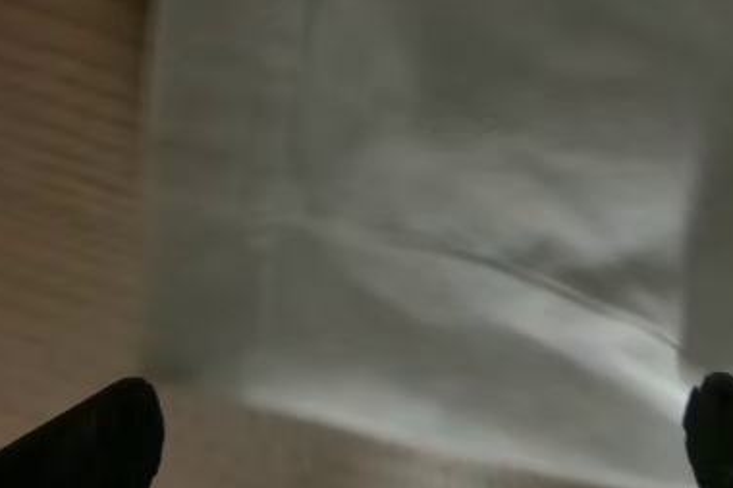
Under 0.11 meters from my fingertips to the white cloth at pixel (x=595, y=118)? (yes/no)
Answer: yes
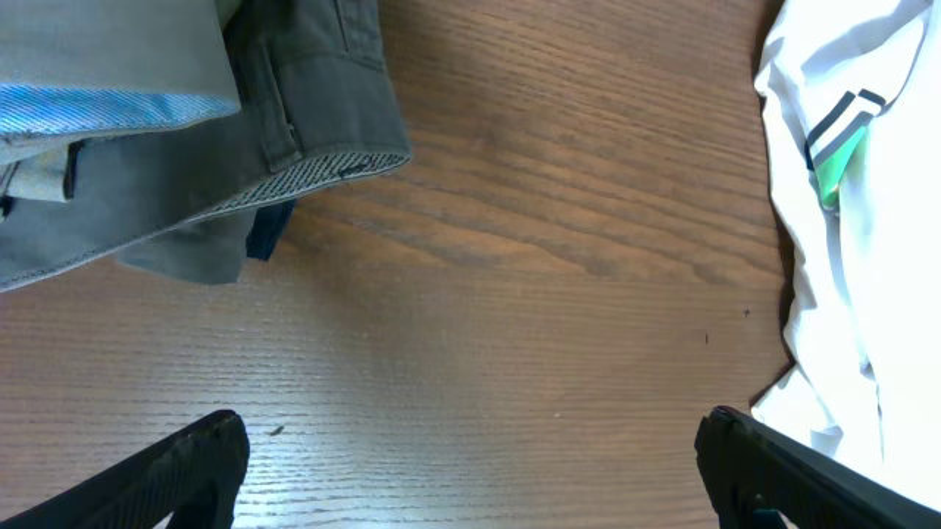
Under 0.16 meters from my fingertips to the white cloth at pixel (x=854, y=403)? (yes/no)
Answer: no
